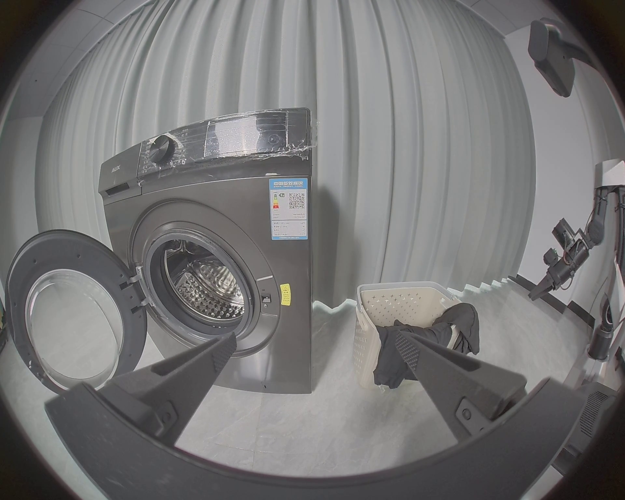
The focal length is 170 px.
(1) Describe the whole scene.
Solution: A dark grey front-loading washing machine stands on a pale floor with its round door open, in front of a light grey-green curtain. To its right is a beige basket with dark cloth in it. Two dark gripper fingers reach in from the bottom of the view, and some black equipment is visible along the right side.
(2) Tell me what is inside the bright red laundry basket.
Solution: The basket is beige, not red; it holds dark cloth.
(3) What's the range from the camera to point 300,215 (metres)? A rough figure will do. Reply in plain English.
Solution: The scene depth at point 300,215 is 0.30 metres.
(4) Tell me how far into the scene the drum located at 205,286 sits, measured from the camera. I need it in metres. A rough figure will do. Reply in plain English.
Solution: The distance from the camera to the drum located at 205,286 is 0.62 metres.
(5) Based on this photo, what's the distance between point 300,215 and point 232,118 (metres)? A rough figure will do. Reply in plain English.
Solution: Point 232,118 lies at a distance from point 300,215 of about 0.22 metres.
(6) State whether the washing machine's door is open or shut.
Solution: Wide open
